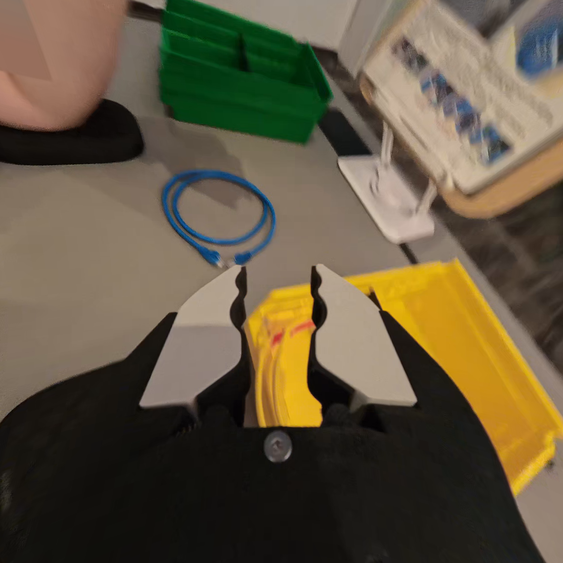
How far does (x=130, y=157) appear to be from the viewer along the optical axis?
0.35 metres

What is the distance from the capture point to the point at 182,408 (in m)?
0.06

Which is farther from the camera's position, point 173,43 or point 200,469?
point 173,43

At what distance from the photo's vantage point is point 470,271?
0.51m

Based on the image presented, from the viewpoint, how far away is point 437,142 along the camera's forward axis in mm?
350

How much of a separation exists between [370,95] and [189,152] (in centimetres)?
32.5

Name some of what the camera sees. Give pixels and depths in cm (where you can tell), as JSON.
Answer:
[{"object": "green bin", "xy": [240, 88], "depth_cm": 39.0}, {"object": "white stand", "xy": [393, 198], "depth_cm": 51.1}, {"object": "blue cord", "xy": [219, 213]}, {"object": "yellow bin", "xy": [442, 350], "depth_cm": 35.1}]

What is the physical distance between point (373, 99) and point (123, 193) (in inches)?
16.60

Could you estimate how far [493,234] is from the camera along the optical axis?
214.1 cm

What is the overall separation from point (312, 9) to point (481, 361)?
3635 mm

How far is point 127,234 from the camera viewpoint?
303 millimetres

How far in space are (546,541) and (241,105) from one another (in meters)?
0.77

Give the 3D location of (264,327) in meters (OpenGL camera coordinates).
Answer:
(-0.018, -0.046, -0.237)

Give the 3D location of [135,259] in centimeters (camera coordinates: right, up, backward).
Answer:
(-18.1, 2.7, -29.2)

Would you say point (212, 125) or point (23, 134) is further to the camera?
point (212, 125)

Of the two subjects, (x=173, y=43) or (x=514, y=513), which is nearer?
(x=514, y=513)

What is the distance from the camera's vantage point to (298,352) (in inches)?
11.83

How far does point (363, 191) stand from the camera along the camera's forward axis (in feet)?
1.65
